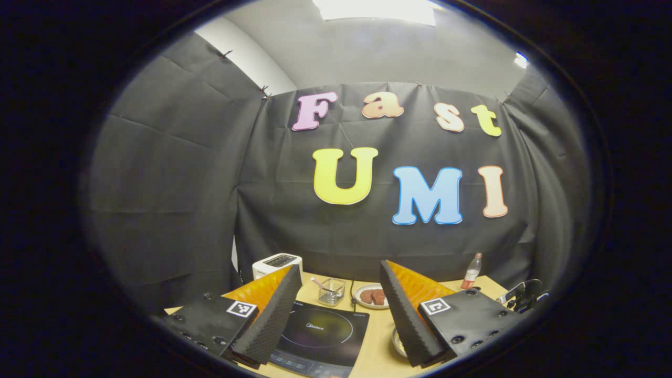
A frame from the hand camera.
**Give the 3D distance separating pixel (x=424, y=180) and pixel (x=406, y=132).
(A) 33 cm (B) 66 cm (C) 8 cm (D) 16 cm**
A

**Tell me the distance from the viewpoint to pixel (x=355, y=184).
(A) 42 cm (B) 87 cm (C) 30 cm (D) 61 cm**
B

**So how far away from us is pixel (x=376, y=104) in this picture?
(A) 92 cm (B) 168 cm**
A

